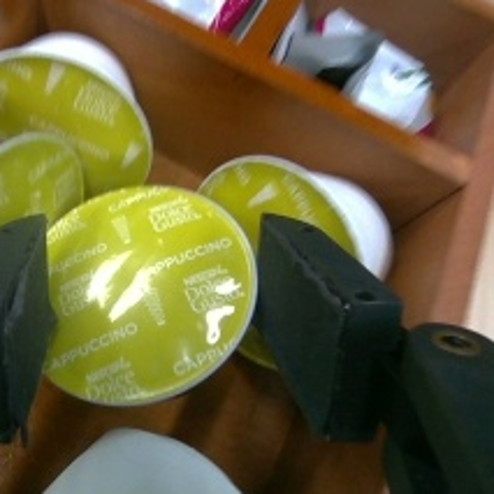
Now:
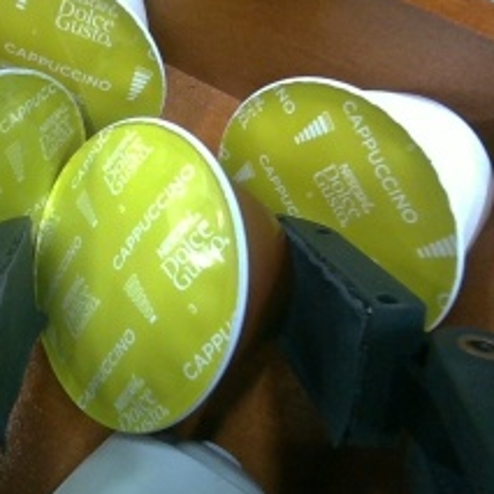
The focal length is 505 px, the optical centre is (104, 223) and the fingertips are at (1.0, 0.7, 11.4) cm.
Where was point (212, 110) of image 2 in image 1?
[181, 182]
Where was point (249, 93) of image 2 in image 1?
[213, 168]
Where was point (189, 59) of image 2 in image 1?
[164, 142]
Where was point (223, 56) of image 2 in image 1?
[192, 141]
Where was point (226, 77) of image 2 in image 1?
[193, 157]
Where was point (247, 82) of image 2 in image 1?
[210, 161]
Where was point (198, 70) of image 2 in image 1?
[171, 151]
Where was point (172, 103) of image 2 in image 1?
[149, 176]
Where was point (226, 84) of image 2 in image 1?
[193, 162]
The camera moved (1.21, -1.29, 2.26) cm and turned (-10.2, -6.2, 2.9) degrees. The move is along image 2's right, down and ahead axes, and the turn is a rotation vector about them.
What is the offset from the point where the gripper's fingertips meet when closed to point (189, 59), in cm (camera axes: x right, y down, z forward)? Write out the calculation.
Match in image 1: (164, 142)
Lens distortion: small
With the camera's turn undone = (164, 142) rotated by (10.2, 6.2, -2.9) degrees = (218, 39)
Shift in x = 218 - 189 = 29 px
Pixels from centre = 218 - 104 = 114 px
Depth = (focal length · move right - pixels from centre · move ahead) / shift = (505 · 1.21 - 114 · 2.26) / 29 = (611.05 - 257.64) / 29 = 353.41 / 29 = 12.2 cm
Right of the camera = (x - centre x) · depth / focal length = (189 - 104) · 12.2 / 505 = 2.1 cm
Down from the camera = (y - centre y) · depth / focal length = (59 - 223) · 12.2 / 505 = -4.0 cm
From the fingertips = (right, down, depth) - fingertips = (2.1, -4.0, 12.2) - (1.0, 0.7, 11.4) = (1.1, -4.7, 0.8) cm
Would the fingertips close on that exact spot? no
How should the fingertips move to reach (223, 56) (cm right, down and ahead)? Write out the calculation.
Match in image 1: (192, 141)
Lens distortion: small
With the camera's turn undone = (192, 141) rotated by (10.2, 6.2, -2.9) degrees = (248, 35)
Shift in x = 248 - 223 = 25 px
Pixels from centre = 248 - 104 = 144 px
Depth = (focal length · move right - pixels from centre · move ahead) / shift = (505 · 1.21 - 144 · 2.26) / 25 = (611.05 - 325.44) / 25 = 285.61 / 25 = 11.4 cm
Right of the camera = (x - centre x) · depth / focal length = (223 - 104) · 11.4 / 505 = 2.7 cm
Down from the camera = (y - centre y) · depth / focal length = (56 - 223) · 11.4 / 505 = -3.8 cm
From the fingertips = (right, down, depth) - fingertips = (2.7, -3.8, 11.4) - (1.0, 0.7, 11.4) = (1.7, -4.5, 0.0) cm
Would the fingertips close on that exact spot? no
